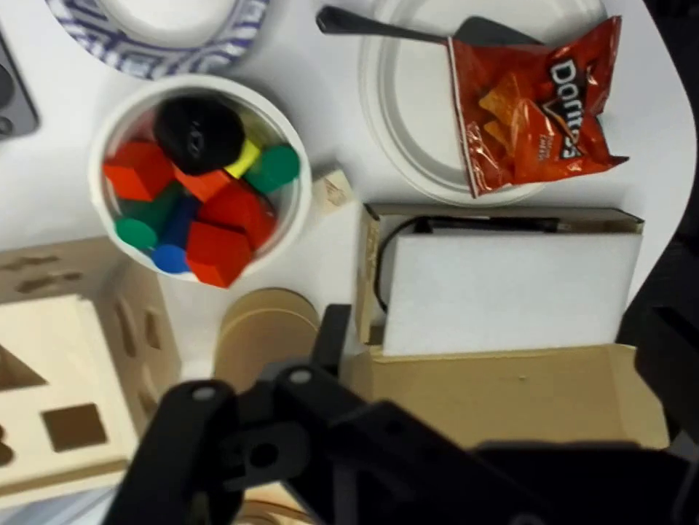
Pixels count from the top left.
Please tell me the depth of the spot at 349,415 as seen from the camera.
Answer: Estimated at 97 mm.
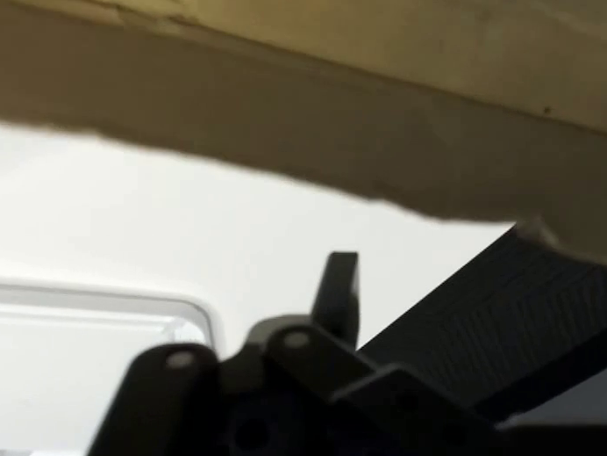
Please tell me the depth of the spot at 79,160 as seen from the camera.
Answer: Estimated at 355 mm.
